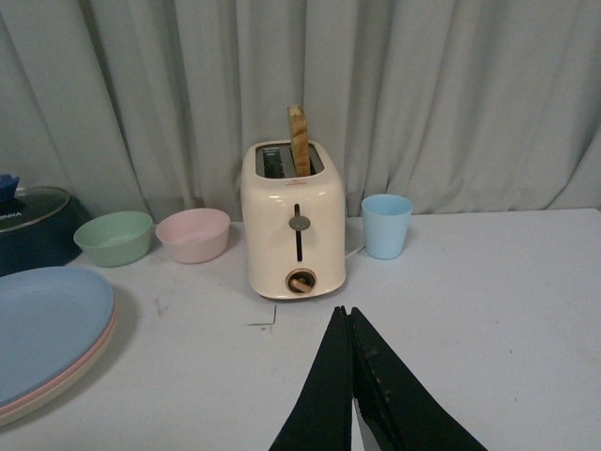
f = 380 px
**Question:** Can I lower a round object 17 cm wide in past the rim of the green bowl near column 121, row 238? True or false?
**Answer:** false

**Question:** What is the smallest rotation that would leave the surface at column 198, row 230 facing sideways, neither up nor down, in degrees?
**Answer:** ~36°

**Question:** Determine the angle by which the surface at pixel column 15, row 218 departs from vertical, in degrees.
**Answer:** ~82°

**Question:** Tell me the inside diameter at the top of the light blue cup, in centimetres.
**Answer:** ~7 cm

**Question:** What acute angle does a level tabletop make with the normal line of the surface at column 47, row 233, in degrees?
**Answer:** ~3°

